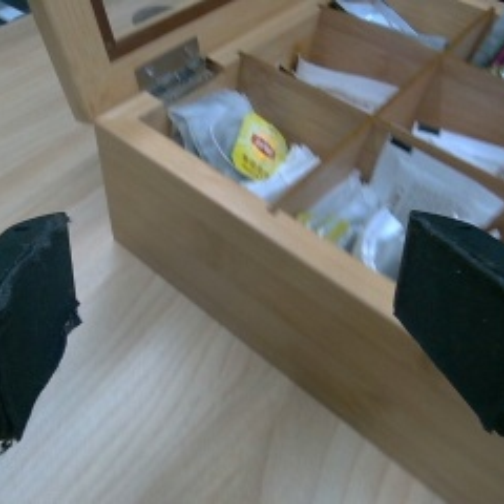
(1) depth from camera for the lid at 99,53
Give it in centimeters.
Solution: Depth: 17.2cm.
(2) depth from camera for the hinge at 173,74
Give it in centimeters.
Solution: Depth: 19.9cm.
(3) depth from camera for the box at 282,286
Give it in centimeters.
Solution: Depth: 15.8cm.
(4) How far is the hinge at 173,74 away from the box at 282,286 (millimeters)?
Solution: Roughly 107mm.
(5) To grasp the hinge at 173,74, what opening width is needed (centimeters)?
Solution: About 1.9cm, judging by the image.
